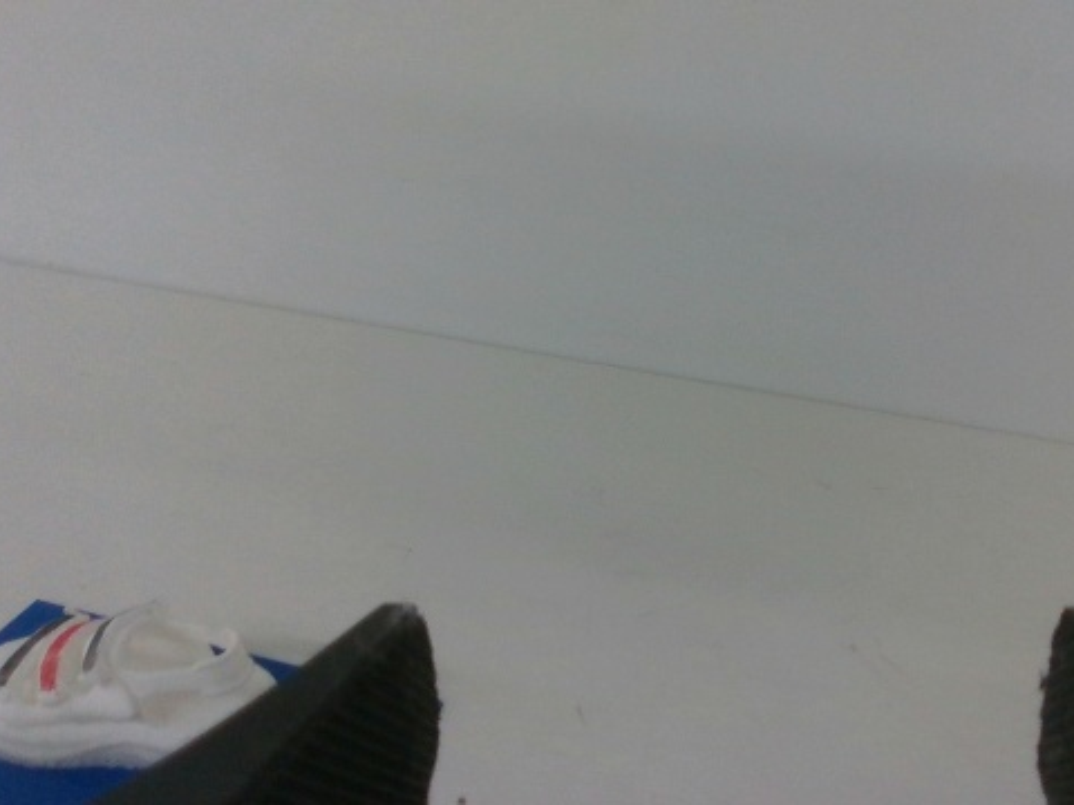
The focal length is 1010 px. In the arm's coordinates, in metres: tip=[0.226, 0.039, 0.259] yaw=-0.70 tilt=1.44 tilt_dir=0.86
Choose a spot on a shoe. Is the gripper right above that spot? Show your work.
Shoe: pixel (99, 680)
Going straight down, the gripper lands: below the picture
Offset right in the picture: about -0.213 m
Offset up in the picture: about 0.191 m
Picture right, in the arm's axes = (cos(yaw), sin(yaw)) = (cos(-0.70), sin(-0.70)) = (0.765, -0.644)
Picture up, in the arm's axes = (-sin(yaw), cos(yaw)) = (0.644, 0.765)
Move = offset right * picture right + offset up * picture up = -0.213 * (0.765, -0.644) + 0.191 * (0.644, 0.765) = (-0.040, 0.283) m
New position = tip + move = (0.226, 0.039) + (-0.040, 0.283) = (0.186, 0.322) m
Distance to move = sqrt((-0.040)^2 + 0.283^2) = 0.286 m
Lined up (within 0.02 m)? 0.286 >= 0.02, so no
